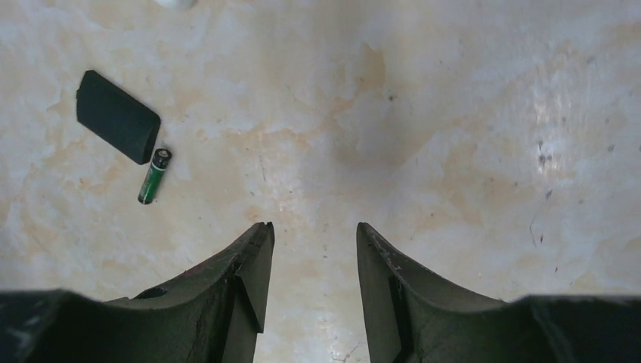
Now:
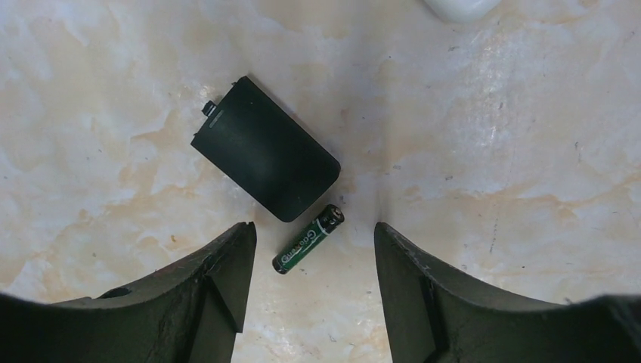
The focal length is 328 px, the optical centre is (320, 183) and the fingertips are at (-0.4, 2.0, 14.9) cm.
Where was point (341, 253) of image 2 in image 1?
[174, 186]
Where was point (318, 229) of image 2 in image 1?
[153, 167]
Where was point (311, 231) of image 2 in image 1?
[150, 169]
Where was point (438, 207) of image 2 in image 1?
[219, 144]
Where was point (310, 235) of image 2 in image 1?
[150, 172]
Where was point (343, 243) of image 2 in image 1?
[173, 177]
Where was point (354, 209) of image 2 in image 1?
[171, 150]
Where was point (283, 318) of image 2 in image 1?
[157, 242]
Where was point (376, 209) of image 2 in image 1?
[183, 149]
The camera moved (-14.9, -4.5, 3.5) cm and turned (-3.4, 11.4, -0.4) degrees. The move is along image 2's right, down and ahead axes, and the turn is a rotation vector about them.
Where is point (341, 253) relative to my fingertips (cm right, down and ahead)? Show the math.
Match in image 1: (174, 186)
Lens distortion: small
Corrected for the turn = (174, 186) rotated by (3.4, -11.4, 0.4) degrees = (87, 164)
Disparity in x = 87 - 341 = -254 px
Pixels from centre = 87 - 320 = -233 px
Depth = (focal length · move right - pixels from centre · move ahead) / disparity = (328 · (-14.9) - (-233) · 3.5) / (-254) = (-4887.2 - (-815.5)) / (-254) = -4071.7 / (-254) = 16.0 cm
Right of the camera = (x - centre x) · depth / focal length = (341 - 320) · 16.0 / 328 = 1.0 cm
Down from the camera = (y - centre y) · depth / focal length = (253 - 183) · 16.0 / 328 = 3.4 cm
Offset = (right, down, depth) - fingertips = (1.0, 3.4, 16.0) - (-0.4, 2.0, 14.9) = (1.4, 1.4, 1.1) cm
Would the fingertips close on that exact spot? maybe
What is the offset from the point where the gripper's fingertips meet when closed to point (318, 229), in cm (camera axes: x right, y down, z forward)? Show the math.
Match in image 1: (153, 167)
Lens distortion: small
Corrected for the turn = (153, 167) rotated by (3.4, -11.4, 0.4) degrees = (59, 142)
Disparity in x = 59 - 318 = -259 px
Pixels from centre = 59 - 320 = -261 px
Depth = (focal length · move right - pixels from centre · move ahead) / disparity = (328 · (-14.9) - (-261) · 3.5) / (-259) = (-4887.2 - (-913.5)) / (-259) = -3973.7 / (-259) = 15.3 cm
Right of the camera = (x - centre x) · depth / focal length = (318 - 320) · 15.3 / 328 = -0.1 cm
Down from the camera = (y - centre y) · depth / focal length = (229 - 183) · 15.3 / 328 = 2.1 cm
Offset = (right, down, depth) - fingertips = (-0.1, 2.1, 15.3) - (-0.4, 2.0, 14.9) = (0.3, 0.1, 0.4) cm
Would the fingertips close on that exact spot? yes
